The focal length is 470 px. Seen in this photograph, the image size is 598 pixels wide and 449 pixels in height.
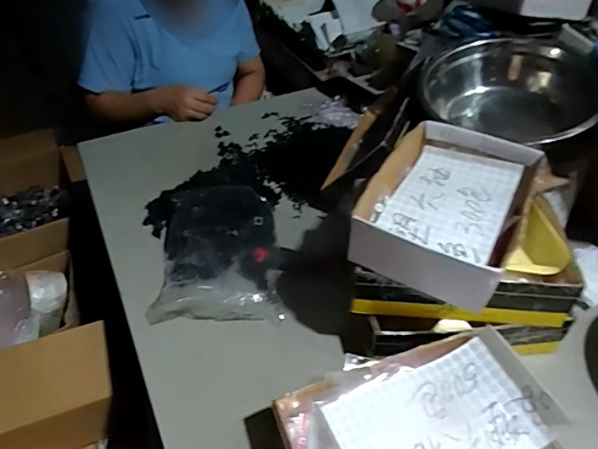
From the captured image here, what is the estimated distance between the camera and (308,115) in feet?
3.323

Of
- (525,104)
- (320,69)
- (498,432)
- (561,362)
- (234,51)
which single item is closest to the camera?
(498,432)

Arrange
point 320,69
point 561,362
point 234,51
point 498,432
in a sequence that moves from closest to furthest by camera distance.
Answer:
point 498,432 < point 561,362 < point 234,51 < point 320,69

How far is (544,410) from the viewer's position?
1.518 feet

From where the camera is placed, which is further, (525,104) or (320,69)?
(320,69)

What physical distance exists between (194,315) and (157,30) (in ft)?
2.133

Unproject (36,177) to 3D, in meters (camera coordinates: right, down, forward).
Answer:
(-0.678, -0.121, 1.211)

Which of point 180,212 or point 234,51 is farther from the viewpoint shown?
point 234,51

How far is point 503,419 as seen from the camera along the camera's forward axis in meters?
0.478

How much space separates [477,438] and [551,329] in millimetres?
180

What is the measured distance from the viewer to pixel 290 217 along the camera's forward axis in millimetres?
790

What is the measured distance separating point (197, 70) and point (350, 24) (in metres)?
0.429

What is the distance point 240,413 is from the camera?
54.7 cm

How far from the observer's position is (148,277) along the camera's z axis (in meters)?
0.694

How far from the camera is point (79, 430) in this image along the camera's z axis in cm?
75.7

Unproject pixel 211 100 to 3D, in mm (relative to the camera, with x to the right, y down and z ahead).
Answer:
(-188, -265, 1006)

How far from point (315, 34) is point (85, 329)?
3.121ft

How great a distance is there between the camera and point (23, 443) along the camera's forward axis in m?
0.724

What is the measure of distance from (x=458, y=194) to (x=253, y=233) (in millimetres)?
309

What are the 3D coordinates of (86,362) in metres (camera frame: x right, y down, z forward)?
(-0.337, 0.218, 0.743)

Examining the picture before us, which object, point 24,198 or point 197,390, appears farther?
point 24,198

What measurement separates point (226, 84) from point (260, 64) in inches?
4.84

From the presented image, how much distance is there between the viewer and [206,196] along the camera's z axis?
75.9 centimetres
